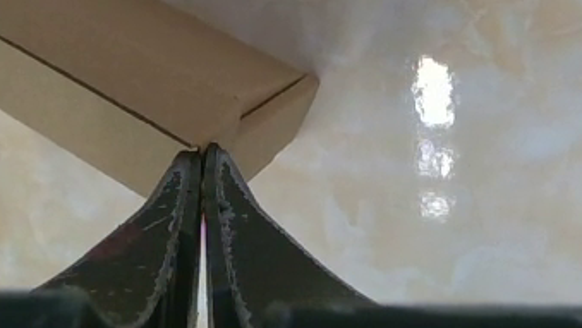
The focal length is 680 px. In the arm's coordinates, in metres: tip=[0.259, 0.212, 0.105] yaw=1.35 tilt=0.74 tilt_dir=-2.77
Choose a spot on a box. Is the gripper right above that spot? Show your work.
Box: at (127, 81)
Going straight down, the gripper lands at: (256, 122)
Offset right in the image ≈ -0.027 m
Offset up in the image ≈ 0.011 m
Image right, in the arm's axes = (cos(yaw), sin(yaw)) = (cos(1.35), sin(1.35)) = (0.219, 0.976)
Image up, in the arm's axes = (-sin(yaw), cos(yaw)) = (-0.976, 0.219)
Move = offset right × image right + offset up × image up = -0.027 × (0.219, 0.976) + 0.011 × (-0.976, 0.219) = (-0.017, -0.024) m
New position = tip + move = (0.259, 0.212) + (-0.017, -0.024) = (0.242, 0.188) m
Distance to move = √((-0.017)² + (-0.024)²) = 0.029 m
Lined up (within 0.02 m)? 0.029 ≥ 0.02, so no
